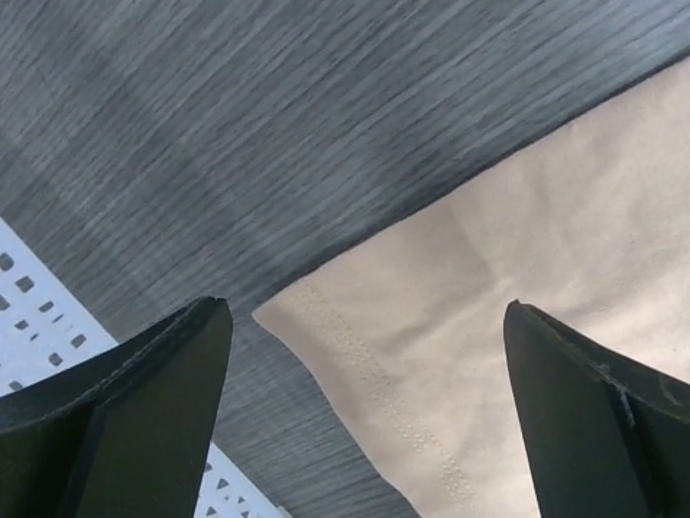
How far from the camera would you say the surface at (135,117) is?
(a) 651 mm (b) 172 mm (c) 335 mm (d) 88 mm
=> b
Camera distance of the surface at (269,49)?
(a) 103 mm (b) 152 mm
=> b
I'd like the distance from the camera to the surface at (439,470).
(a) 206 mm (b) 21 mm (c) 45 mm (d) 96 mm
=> a
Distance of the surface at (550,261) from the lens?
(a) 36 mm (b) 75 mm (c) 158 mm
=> c
